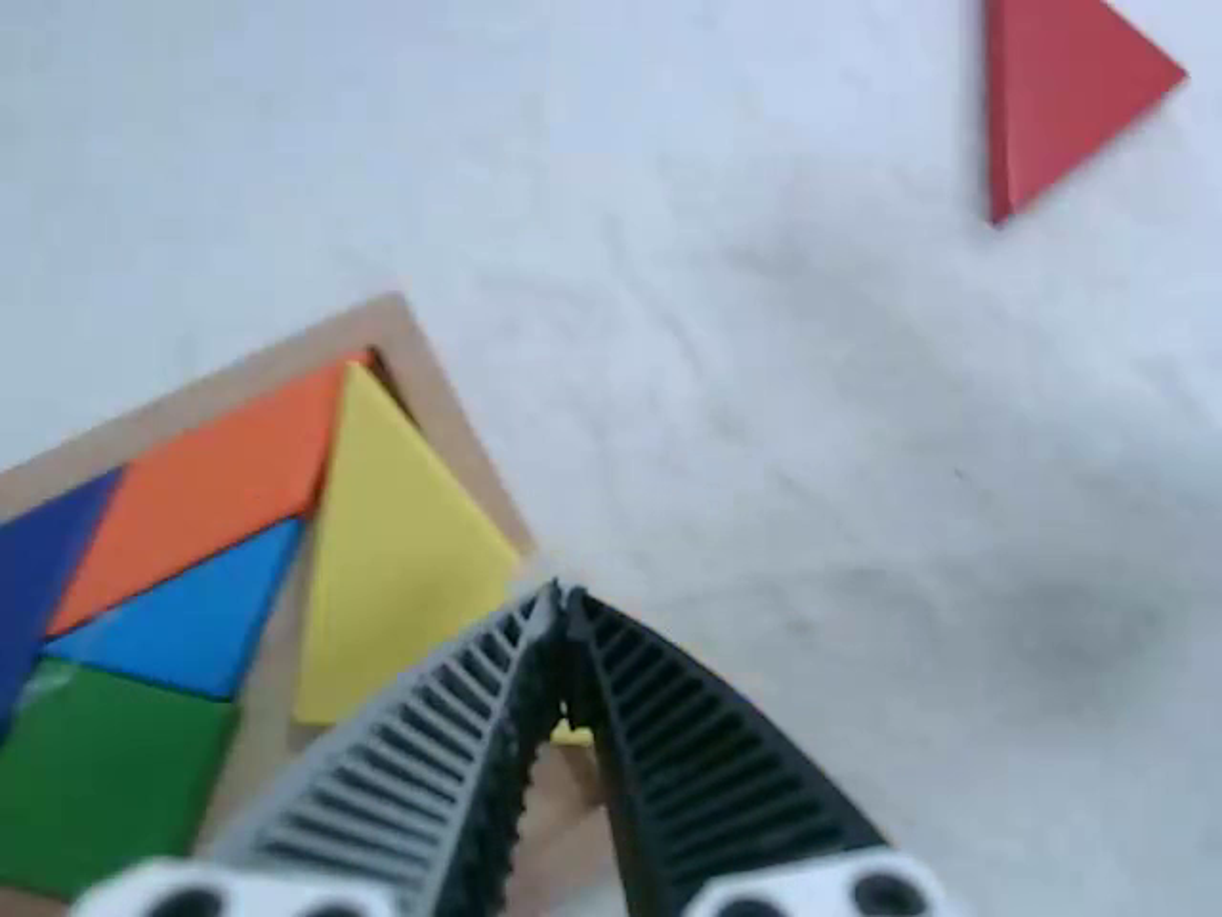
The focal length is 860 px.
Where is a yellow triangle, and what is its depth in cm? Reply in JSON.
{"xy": [390, 547], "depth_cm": 18.8}
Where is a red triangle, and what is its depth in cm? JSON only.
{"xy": [1062, 85], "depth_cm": 23.1}
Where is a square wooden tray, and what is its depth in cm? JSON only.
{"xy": [449, 409], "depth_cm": 20.0}
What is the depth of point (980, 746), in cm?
17.9
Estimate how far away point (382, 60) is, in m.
0.232
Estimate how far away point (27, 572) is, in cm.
18.6
